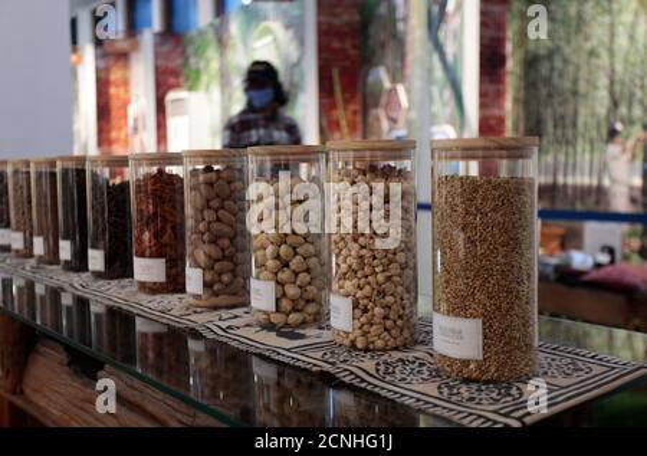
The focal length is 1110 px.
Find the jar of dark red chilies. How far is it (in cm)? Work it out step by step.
Position in the image: (157, 222)
Edges: (155, 154), (160, 292)
Apparent size = √((160 - 155)² + (292 - 154)²) = 138 px
Real size ≈ 18.9 cm
Distance from the camera = focal length · real size / apparent size = 1110 · 18.9 / 138 = 152.0 cm
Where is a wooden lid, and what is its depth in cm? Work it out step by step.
Position in the image: (486, 148)
Edges: (432, 148), (538, 144)
Apparent size = √((538 - 432)² + (148 - 144)²) = 106 px
Real size ≈ 10.6 cm
Distance from the camera = focal length · real size / apparent size = 1110 · 10.6 / 106 = 111.0 cm
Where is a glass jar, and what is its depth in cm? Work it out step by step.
Position in the image: (485, 256)
Edges: (482, 138), (485, 380)
Apparent size = √((485 - 482)² + (380 - 138)²) = 242 px
Real size ≈ 24.1 cm
Distance from the camera = focal length · real size / apparent size = 1110 · 24.1 / 242 = 110.5 cm
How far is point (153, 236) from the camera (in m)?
1.511
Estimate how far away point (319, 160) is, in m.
1.337
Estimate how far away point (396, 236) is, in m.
1.211
